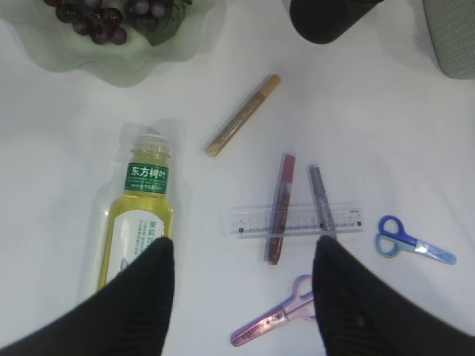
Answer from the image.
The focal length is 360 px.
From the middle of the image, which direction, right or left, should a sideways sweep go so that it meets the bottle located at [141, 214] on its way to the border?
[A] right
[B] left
B
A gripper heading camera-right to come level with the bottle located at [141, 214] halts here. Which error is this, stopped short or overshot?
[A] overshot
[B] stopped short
A
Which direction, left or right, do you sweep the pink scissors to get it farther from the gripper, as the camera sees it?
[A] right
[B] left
A
